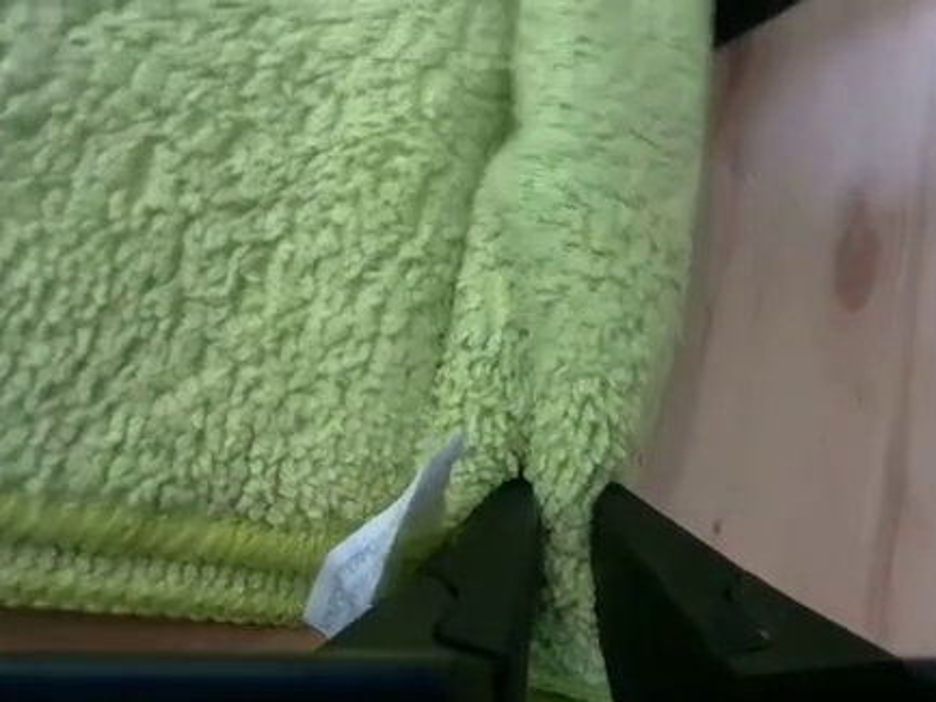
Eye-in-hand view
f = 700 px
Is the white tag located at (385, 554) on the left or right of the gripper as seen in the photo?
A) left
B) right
A
